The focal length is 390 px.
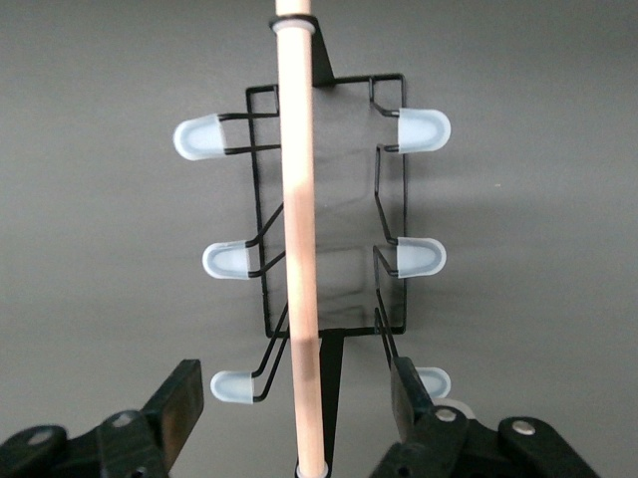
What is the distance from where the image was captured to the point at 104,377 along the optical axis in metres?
0.403

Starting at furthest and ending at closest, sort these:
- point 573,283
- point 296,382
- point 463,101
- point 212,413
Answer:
point 212,413 > point 573,283 > point 463,101 > point 296,382

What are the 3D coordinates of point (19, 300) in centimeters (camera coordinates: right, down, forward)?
(-30.9, 5.8, 39.1)

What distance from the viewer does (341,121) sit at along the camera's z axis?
0.329 metres

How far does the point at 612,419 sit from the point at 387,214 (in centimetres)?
29.7

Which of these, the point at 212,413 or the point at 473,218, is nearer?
the point at 473,218

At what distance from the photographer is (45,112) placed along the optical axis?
34.7cm

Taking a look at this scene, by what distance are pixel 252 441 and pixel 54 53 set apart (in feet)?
1.363

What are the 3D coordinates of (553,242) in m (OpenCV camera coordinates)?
(0.204, -0.001, 0.337)

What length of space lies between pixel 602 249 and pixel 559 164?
0.281 ft

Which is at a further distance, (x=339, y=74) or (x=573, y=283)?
(x=573, y=283)

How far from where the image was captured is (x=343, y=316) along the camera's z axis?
14.44 inches

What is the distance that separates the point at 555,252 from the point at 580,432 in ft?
0.614

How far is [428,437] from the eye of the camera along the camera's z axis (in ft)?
0.325

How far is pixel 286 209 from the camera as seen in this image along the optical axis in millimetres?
173

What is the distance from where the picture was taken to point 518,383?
1.209 feet

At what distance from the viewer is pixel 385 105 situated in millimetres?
323

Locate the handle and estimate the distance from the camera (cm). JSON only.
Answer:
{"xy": [298, 198], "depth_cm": 16.9}
